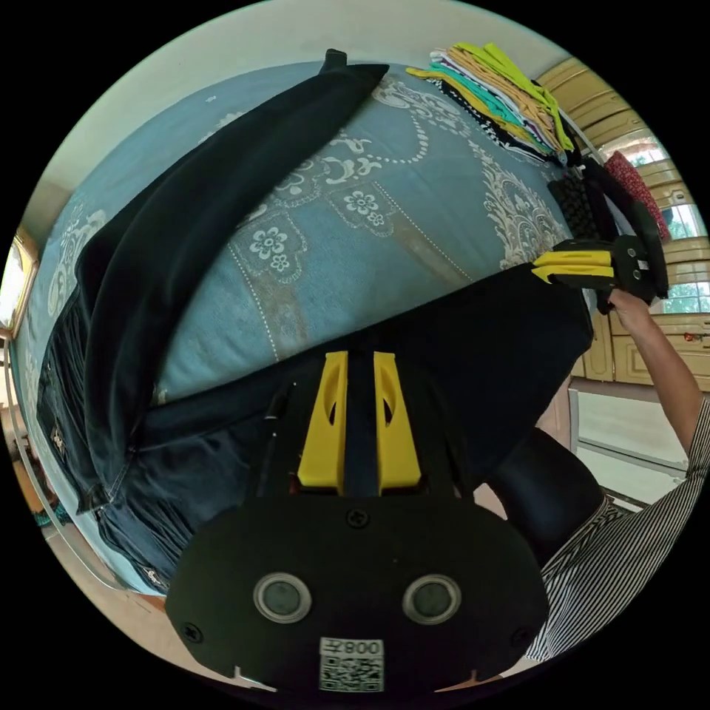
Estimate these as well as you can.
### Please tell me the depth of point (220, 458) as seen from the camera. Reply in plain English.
In camera coordinates, point (220, 458) has a depth of 16.1 centimeters.

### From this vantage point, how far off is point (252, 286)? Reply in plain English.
Point (252, 286) is at a depth of 16.5 centimeters.

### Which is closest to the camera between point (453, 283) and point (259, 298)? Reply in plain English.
From the camera's viewpoint, the closer of point (453, 283) and point (259, 298) is point (259, 298).

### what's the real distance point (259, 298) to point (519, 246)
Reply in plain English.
The distance from point (259, 298) to point (519, 246) is 35.3 centimeters.

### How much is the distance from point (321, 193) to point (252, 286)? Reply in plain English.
The Euclidean distance from point (321, 193) to point (252, 286) measures 12.0 centimeters.

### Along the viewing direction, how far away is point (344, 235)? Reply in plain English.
Along the camera's viewing axis, point (344, 235) is 17.8 centimeters out.

